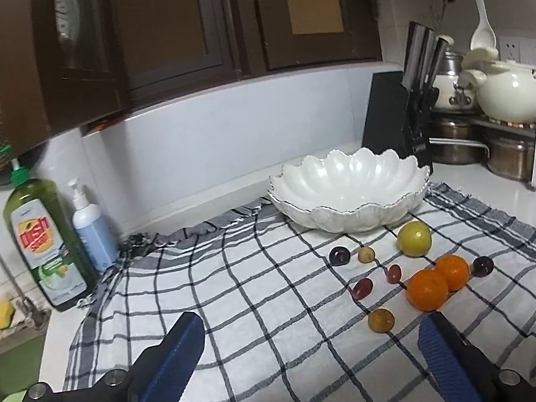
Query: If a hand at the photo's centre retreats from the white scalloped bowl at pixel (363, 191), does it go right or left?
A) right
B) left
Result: B) left
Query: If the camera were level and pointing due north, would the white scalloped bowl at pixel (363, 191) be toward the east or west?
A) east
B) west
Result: A) east
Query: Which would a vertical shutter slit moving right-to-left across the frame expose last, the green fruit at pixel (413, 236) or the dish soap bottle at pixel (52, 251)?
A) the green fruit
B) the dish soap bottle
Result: B) the dish soap bottle
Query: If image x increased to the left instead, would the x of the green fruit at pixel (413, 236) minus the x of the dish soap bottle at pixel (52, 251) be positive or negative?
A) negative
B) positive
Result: A) negative
